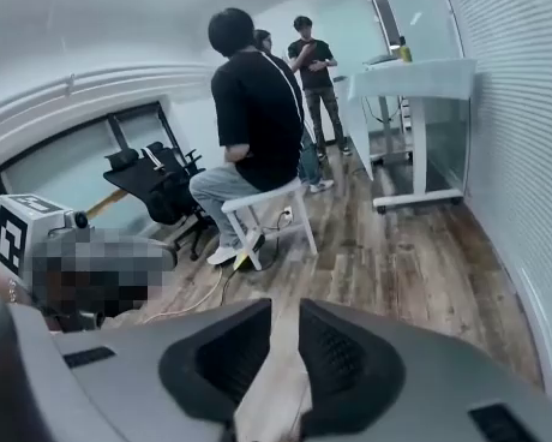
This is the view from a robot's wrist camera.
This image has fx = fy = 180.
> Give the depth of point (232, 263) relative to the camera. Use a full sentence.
The camera is separated from point (232, 263) by 45.5 inches.
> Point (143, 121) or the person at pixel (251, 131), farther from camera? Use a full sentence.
Measured from the camera, the farther of point (143, 121) and the person at pixel (251, 131) is point (143, 121).
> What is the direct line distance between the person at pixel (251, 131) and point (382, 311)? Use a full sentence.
In the real scene, the person at pixel (251, 131) and point (382, 311) are separated by 32.7 inches, point to point.
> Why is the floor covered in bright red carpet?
It isn't; the floor has a brownish wood look.
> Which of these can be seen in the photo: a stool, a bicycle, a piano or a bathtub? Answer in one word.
Stool
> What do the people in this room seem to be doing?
One person sits on a stool while another stands looking toward their hands, as if they are working or chatting together.
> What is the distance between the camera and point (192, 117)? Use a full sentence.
Judging by eye, point (192, 117) is 108.6 inches from the camera.
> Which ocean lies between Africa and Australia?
The Indian Ocean lies between Africa and Australia.
